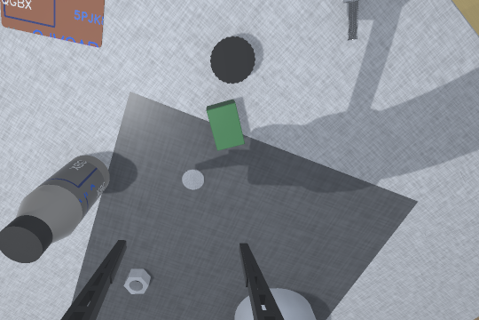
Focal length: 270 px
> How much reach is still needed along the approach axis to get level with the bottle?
28 millimetres
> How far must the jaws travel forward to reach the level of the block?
91 millimetres
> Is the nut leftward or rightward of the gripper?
Left
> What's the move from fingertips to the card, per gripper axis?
Left by 111 millimetres, up by 144 millimetres and forward by 111 millimetres
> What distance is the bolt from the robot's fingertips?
217 millimetres
